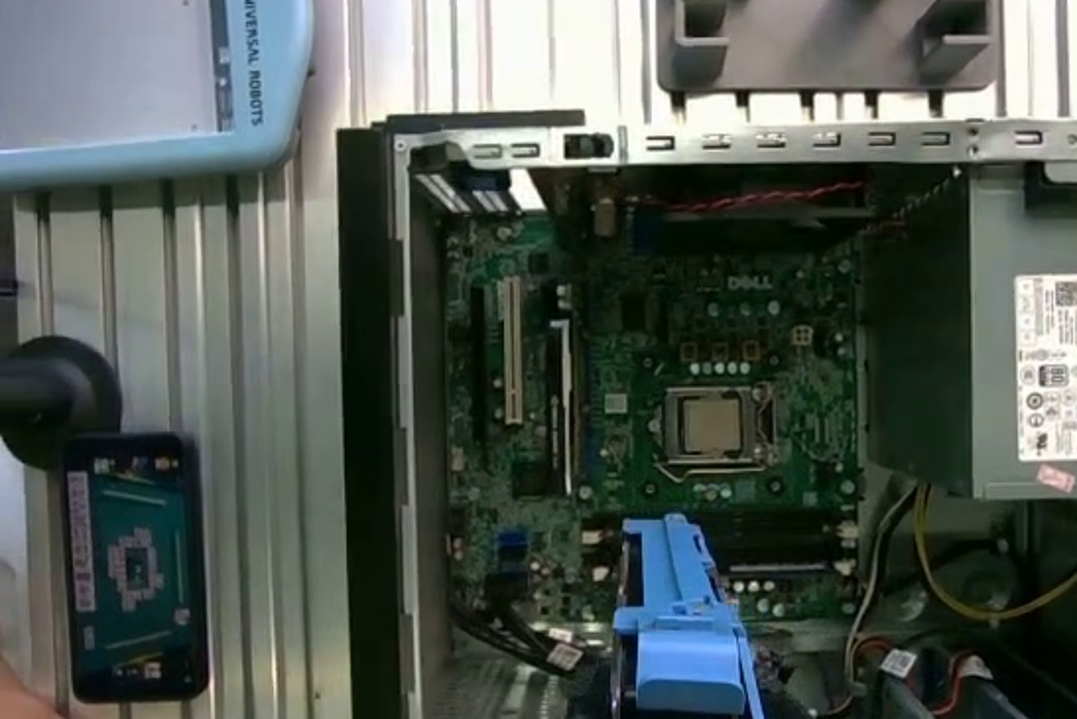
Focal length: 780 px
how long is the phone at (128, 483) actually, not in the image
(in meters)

About 0.164 meters

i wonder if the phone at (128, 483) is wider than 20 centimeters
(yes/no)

No

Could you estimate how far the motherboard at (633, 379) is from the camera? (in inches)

About 18.4 inches

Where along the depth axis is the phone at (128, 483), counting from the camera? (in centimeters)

About 47.0 centimeters

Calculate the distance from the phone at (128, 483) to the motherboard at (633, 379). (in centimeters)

About 31.3 centimeters

